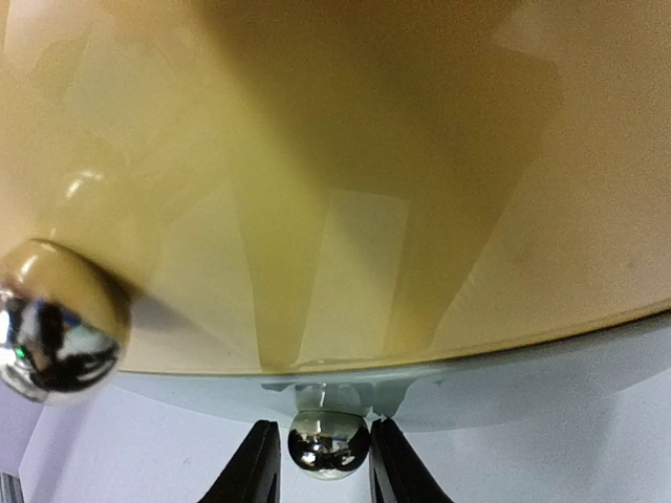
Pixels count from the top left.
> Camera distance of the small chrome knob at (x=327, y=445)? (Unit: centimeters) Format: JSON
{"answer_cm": 8.6}
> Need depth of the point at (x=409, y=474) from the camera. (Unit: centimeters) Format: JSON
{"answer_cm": 6.5}
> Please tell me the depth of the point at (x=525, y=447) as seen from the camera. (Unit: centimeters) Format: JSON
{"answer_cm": 10.8}
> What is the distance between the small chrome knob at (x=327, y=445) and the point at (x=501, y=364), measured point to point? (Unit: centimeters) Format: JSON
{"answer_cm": 5.4}
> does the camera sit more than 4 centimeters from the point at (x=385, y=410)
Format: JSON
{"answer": true}
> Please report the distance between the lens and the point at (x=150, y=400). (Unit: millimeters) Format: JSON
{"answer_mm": 233}
